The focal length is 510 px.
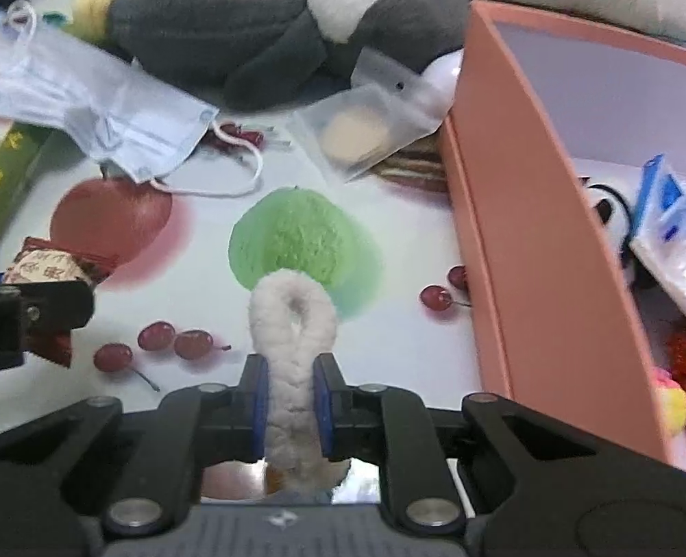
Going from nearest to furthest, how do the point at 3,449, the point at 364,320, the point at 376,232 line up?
the point at 3,449
the point at 364,320
the point at 376,232

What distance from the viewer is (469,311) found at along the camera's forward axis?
0.930ft

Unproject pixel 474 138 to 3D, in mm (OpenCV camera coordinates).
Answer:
(81, -83, 294)

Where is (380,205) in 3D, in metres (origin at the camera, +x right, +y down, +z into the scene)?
(0.025, -0.047, 0.331)

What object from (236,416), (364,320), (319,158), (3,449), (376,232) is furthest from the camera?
(319,158)

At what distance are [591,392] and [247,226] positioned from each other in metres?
0.221

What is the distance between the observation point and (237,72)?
35.6 cm

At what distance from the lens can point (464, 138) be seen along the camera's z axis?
313mm

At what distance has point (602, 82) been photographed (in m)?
0.326

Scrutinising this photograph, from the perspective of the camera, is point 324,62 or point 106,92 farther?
point 324,62

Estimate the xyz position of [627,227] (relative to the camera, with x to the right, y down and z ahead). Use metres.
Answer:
(0.161, -0.025, 0.253)

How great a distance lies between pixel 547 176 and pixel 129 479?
0.614 feet

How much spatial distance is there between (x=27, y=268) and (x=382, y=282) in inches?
7.40

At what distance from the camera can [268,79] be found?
1.197ft

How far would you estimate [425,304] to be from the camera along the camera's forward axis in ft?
0.928

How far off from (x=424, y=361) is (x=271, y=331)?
0.441ft

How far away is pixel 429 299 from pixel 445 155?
12.2 centimetres

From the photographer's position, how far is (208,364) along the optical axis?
0.246 meters

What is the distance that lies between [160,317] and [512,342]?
0.180 metres

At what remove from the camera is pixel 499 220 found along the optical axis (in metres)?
0.250

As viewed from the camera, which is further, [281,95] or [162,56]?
[281,95]

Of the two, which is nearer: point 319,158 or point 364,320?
point 364,320

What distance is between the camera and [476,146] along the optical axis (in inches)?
11.39
